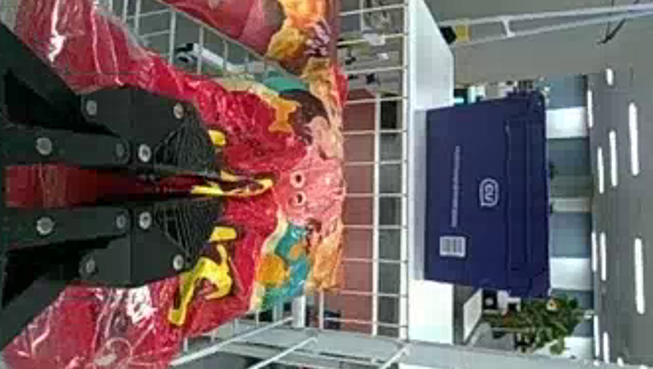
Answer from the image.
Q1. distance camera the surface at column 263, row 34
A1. 0.28 metres

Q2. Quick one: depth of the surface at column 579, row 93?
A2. 8.20 metres

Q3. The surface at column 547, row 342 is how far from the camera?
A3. 7.51 metres

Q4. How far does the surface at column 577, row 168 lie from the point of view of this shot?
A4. 8.92 metres

